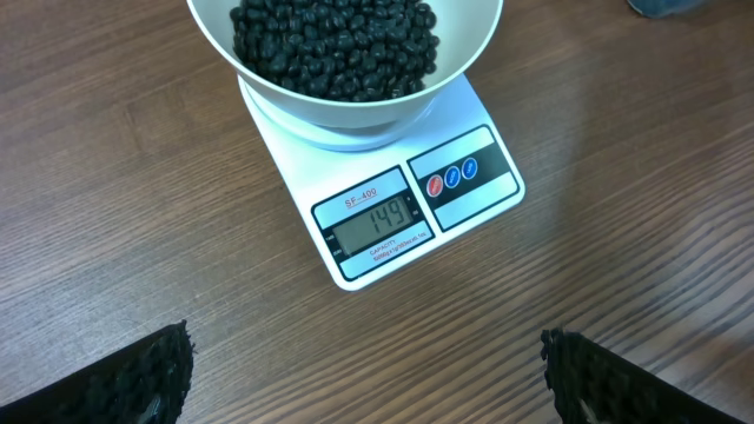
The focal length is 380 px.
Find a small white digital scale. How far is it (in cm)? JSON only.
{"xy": [391, 199], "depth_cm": 25.7}
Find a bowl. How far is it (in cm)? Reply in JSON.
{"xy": [467, 18], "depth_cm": 23.3}
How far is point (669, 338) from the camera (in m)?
0.280
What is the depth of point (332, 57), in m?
0.231
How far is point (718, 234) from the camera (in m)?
0.303
